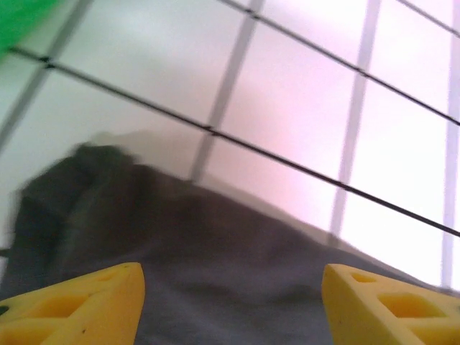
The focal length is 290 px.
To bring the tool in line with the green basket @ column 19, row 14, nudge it left.
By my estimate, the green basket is 146 millimetres from the camera.
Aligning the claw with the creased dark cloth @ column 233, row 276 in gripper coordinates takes 1 millimetre to the right and 50 millimetres down.
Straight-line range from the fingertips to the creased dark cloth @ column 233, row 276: 70 millimetres.
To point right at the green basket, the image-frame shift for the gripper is up.
